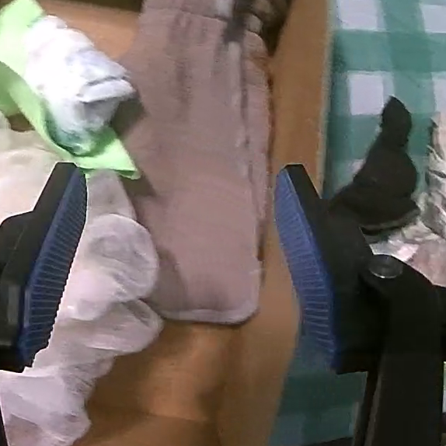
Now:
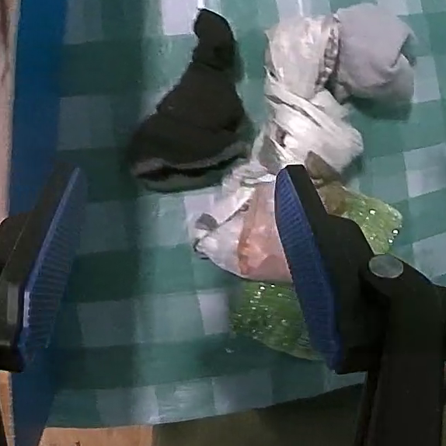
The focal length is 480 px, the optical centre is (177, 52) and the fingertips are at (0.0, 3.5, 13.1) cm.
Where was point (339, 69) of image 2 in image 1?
out of view
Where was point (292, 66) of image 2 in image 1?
out of view
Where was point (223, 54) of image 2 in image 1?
[403, 135]
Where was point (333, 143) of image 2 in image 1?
out of view
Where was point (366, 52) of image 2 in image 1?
out of view
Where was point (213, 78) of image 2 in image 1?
[401, 156]
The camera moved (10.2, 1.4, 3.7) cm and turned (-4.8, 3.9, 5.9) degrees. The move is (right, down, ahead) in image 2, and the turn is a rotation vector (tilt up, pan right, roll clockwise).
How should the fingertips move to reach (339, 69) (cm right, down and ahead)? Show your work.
Match in image 1: out of view, so can't triangulate
Depth ~ 24.2 cm
Right of the camera ~ 8.5 cm
Down from the camera ~ 0.9 cm
Offset = (right, down, depth) - fingertips = (8.5, 0.9, 24.2) - (0.0, 3.5, 13.1) = (8.5, -2.6, 11.1) cm
Would the fingertips close on that exact spot? no
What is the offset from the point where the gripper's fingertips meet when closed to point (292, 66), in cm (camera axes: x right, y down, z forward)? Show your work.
Match in image 1: out of view, so can't triangulate
Depth ~ 23.3 cm
Right of the camera = (x - centre x) * depth / focal length = (292 - 177) * 23.3 / 480 = 5.6 cm
Down from the camera = (y - centre y) * depth / focal length = (66 - 52) * 23.3 / 480 = 0.7 cm
Offset = (right, down, depth) - fingertips = (5.6, 0.7, 23.3) - (0.0, 3.5, 13.1) = (5.6, -2.8, 10.2) cm
Would the fingertips close on that exact spot? no
